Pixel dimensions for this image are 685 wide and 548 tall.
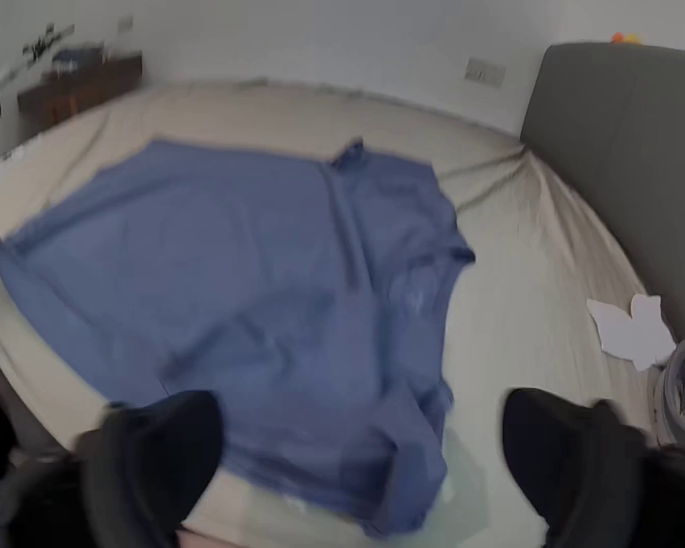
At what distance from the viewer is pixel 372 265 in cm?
29.9

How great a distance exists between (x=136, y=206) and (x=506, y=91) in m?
1.429

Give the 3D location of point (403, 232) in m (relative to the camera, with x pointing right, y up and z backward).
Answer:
(0.072, 0.049, -0.338)

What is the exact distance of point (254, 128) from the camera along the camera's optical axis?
54.6 cm

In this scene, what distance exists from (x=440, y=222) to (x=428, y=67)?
1.139m

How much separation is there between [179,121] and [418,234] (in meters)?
0.626

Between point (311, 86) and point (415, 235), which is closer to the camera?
point (415, 235)

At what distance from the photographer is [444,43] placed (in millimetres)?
953

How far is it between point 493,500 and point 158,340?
29.3cm

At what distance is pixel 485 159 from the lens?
571mm

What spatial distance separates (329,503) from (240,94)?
3.229ft

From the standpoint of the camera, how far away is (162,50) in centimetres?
125.5

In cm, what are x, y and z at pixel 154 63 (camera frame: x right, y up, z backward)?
(-128.3, 135.9, -132.6)

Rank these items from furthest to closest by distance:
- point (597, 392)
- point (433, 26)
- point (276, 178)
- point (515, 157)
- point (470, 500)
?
point (433, 26)
point (515, 157)
point (276, 178)
point (597, 392)
point (470, 500)

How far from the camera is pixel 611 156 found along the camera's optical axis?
50.3 cm

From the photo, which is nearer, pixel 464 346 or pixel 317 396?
pixel 317 396

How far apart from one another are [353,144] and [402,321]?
352mm

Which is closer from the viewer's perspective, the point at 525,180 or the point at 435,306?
the point at 435,306

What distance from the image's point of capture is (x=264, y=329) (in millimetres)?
239

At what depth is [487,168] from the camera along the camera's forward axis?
53.5 cm

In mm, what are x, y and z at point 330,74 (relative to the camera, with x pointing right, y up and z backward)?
(-71, 949, -1176)

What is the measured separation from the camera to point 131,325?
0.220 meters

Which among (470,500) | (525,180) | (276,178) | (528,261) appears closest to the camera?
(470,500)
